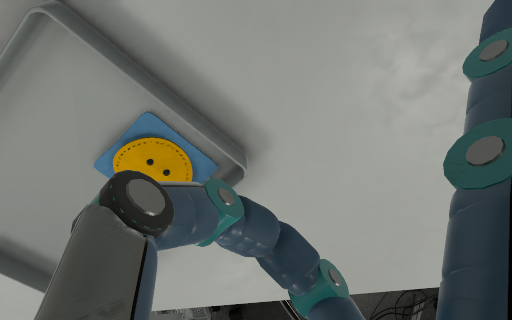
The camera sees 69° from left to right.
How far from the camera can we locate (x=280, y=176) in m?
0.38

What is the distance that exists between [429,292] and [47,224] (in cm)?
177.3

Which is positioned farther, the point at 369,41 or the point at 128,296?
the point at 369,41

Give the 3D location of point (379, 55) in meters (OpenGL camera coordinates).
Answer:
(0.103, 0.087, -0.310)

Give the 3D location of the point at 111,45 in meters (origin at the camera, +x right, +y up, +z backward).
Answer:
(-0.113, 0.090, -0.290)

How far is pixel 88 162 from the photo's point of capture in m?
0.36

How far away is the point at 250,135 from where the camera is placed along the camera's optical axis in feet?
1.15

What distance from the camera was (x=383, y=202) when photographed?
0.40 m

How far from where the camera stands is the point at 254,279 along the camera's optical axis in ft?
1.54

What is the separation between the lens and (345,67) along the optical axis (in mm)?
315

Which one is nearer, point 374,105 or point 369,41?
point 369,41

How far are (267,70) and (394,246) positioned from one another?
27.1 cm

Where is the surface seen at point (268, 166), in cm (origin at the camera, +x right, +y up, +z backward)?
(1.3, -0.7, -37.1)

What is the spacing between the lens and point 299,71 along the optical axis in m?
0.32

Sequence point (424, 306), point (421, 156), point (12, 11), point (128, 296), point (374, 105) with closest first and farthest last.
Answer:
point (128, 296)
point (12, 11)
point (374, 105)
point (421, 156)
point (424, 306)

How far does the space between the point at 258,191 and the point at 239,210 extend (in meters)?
0.29

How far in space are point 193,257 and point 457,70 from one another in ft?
1.11

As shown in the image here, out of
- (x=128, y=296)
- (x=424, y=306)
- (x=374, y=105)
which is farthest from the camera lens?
(x=424, y=306)

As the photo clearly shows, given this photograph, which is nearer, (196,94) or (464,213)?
(464,213)

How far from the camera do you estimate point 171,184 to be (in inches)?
3.37

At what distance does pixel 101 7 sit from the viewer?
28.2 cm

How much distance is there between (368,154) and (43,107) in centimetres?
30.3

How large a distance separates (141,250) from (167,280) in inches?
17.15
